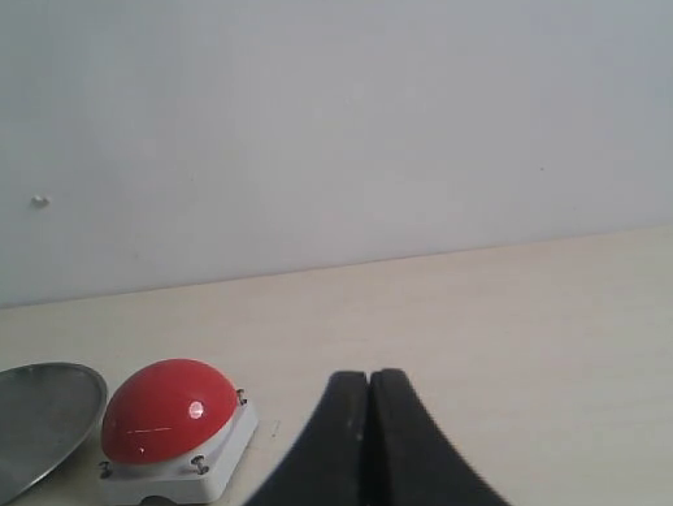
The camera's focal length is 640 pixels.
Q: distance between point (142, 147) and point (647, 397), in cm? 51.7 centimetres
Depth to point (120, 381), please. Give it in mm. 576 millimetres
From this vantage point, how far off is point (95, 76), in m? 0.639 metres
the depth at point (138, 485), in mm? 418 millimetres
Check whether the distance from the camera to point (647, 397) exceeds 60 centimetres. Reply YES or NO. NO
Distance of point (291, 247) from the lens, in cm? 70.6 centimetres
